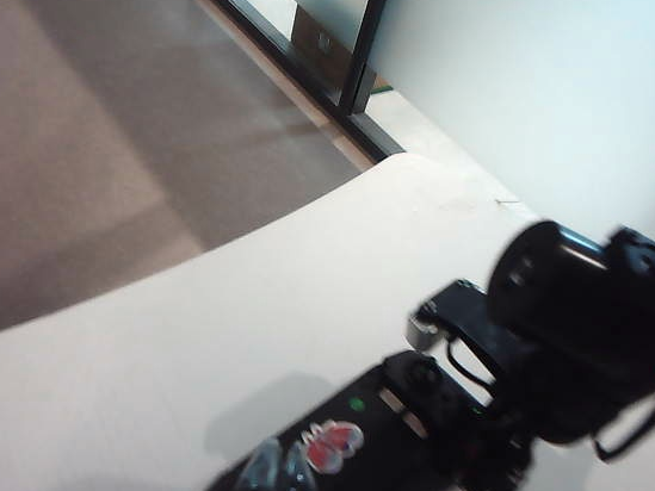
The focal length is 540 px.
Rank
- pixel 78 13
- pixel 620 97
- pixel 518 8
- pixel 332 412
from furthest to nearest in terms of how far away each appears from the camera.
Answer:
pixel 78 13 > pixel 518 8 > pixel 620 97 > pixel 332 412

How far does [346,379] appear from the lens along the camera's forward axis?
44.5cm

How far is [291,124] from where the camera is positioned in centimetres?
197.5

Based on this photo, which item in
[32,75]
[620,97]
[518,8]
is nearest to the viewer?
[620,97]

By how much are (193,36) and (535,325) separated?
222.9 centimetres

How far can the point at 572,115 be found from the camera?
128.5 cm

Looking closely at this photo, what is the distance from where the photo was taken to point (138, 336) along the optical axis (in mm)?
430

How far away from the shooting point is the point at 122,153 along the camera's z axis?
167.5 centimetres

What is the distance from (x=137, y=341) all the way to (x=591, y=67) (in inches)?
46.15

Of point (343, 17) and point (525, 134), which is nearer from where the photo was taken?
point (525, 134)

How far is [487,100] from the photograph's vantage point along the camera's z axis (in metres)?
1.47

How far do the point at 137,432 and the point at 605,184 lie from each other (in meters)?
1.21

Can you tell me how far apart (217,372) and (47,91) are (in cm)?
170.3

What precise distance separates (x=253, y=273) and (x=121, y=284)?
978 mm

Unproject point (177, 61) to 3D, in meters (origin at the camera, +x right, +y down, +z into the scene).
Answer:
(-0.568, -0.697, 2.071)

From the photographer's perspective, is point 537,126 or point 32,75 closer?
point 537,126

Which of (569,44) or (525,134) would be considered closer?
(569,44)

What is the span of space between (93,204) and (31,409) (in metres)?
1.24

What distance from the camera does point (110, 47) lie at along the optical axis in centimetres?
202.9

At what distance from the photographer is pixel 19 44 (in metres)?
1.91

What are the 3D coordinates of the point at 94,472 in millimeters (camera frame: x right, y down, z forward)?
(-153, 150, 359)

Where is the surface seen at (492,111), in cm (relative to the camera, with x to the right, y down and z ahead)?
(44.8, -36.5, 147.5)

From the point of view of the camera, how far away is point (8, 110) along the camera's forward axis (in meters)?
1.69
